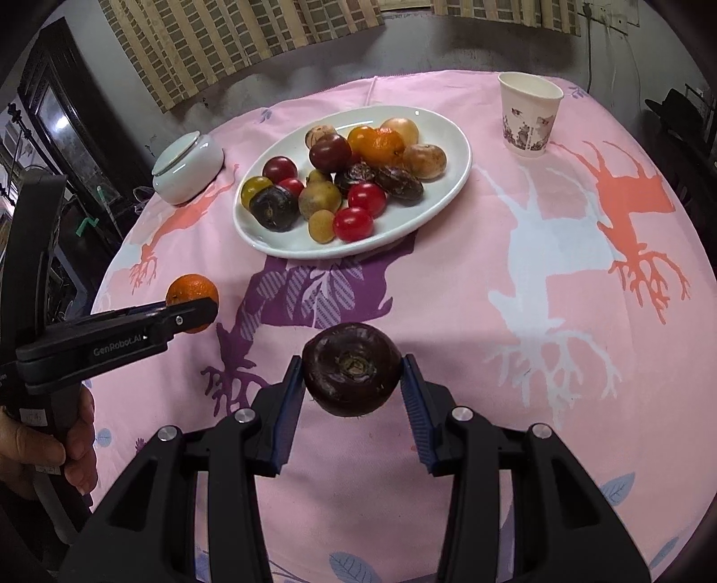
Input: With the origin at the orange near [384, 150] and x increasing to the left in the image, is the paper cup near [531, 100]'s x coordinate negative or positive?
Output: negative
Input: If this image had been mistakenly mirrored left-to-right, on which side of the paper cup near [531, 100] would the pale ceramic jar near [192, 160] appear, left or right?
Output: right
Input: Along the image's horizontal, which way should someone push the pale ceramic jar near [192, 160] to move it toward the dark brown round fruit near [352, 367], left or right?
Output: right
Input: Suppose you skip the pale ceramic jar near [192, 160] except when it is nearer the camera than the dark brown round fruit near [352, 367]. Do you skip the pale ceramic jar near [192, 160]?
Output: yes
